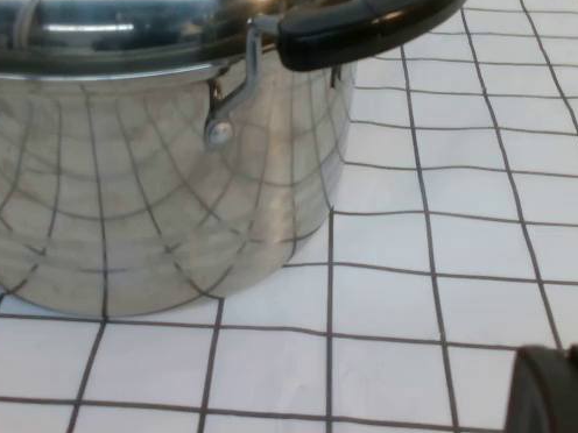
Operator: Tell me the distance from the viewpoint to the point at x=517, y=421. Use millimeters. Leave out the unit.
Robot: 112
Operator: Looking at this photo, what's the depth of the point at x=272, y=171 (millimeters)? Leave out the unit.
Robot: 283
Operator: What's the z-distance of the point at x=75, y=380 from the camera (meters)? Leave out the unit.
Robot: 0.291
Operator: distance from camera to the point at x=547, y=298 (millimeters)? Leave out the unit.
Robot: 343
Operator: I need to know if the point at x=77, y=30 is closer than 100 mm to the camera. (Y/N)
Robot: N
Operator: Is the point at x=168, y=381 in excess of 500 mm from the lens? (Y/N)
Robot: N
